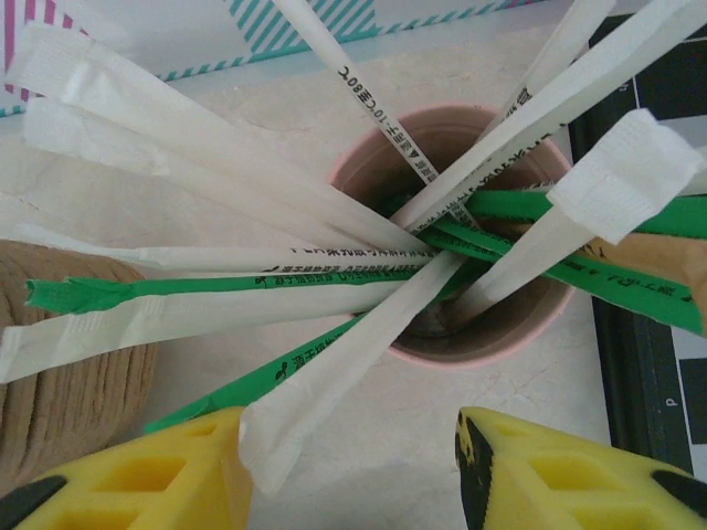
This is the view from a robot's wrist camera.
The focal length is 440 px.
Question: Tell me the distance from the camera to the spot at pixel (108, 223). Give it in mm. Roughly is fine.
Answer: 293 millimeters.

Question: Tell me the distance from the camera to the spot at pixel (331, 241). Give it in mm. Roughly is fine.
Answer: 149 millimeters.

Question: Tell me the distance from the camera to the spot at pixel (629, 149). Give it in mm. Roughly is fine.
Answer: 76 millimeters.

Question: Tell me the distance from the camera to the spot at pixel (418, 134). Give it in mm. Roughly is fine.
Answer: 173 millimeters.

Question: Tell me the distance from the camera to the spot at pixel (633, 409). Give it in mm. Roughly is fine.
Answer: 220 millimeters.

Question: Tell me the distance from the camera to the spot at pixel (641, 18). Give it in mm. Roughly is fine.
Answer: 92 millimeters.

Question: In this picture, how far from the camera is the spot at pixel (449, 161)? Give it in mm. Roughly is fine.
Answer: 194 millimeters.

